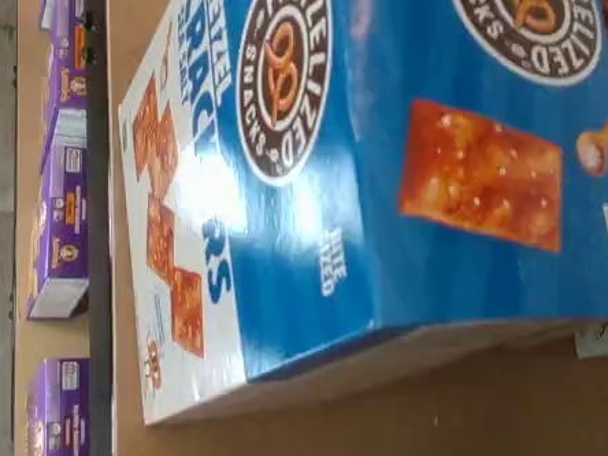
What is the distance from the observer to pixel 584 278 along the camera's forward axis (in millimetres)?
160

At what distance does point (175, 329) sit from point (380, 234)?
5.69 inches

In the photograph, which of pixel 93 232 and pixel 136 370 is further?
pixel 93 232

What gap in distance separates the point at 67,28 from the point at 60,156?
14.6cm

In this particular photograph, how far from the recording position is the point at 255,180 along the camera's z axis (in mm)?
211

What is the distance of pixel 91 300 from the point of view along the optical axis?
402 mm

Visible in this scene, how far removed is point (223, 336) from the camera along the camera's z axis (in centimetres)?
23.3

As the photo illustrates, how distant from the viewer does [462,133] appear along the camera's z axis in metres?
0.161

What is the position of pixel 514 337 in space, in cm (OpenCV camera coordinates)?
(5.0, 2.6, 19.5)

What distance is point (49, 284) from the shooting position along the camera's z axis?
2.673 feet

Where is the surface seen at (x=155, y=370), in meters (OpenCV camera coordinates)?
(-0.056, 0.054, 0.313)

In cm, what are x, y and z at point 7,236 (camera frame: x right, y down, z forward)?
(-37.5, 1.0, 105.3)

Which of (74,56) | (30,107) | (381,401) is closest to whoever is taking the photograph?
(381,401)

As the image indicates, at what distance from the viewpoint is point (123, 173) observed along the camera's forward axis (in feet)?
1.193

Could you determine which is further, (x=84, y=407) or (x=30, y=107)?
(x=30, y=107)

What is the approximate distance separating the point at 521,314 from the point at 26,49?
1034 mm

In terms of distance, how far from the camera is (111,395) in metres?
0.352

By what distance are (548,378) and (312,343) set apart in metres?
0.268

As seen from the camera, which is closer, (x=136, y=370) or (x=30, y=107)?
(x=136, y=370)

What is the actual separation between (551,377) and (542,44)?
0.271 metres

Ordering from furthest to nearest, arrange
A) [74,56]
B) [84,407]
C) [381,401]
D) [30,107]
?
[30,107], [74,56], [84,407], [381,401]

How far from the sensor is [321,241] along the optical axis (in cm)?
17.3

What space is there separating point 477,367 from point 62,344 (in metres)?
0.679
